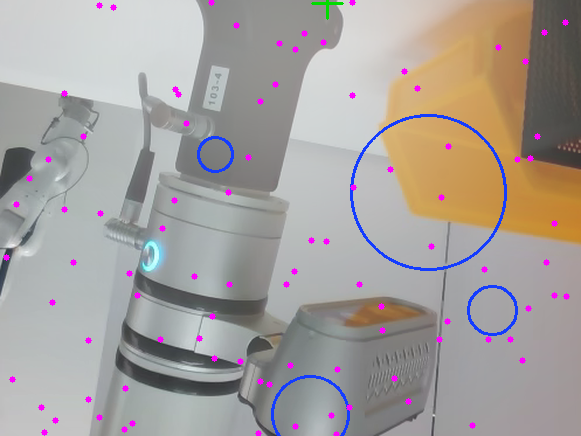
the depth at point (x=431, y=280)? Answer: 0.901m
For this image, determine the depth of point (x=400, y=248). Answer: 0.894m
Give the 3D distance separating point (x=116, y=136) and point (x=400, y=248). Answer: 1.803m
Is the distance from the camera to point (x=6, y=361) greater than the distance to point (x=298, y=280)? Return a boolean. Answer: True
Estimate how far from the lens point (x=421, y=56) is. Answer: 0.547m
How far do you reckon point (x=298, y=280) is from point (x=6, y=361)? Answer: 1.784m
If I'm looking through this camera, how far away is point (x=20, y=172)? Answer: 2.019m
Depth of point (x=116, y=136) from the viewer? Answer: 2.505m
